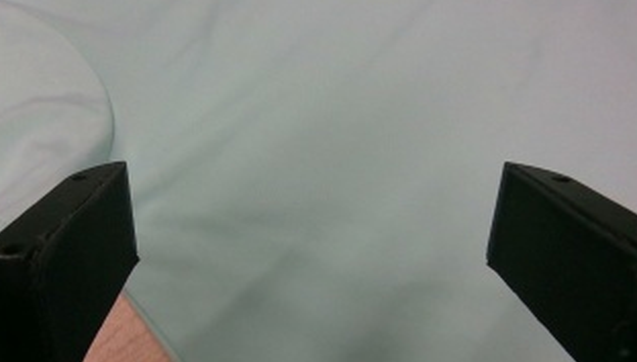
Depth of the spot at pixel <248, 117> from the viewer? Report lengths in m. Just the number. 0.164
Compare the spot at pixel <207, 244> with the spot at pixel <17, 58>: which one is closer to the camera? spot at pixel <207, 244>
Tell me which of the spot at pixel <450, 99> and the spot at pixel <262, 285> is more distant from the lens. spot at pixel <450, 99>
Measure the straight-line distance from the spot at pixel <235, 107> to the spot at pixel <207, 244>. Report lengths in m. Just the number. 0.055
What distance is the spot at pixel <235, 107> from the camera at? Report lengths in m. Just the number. 0.166
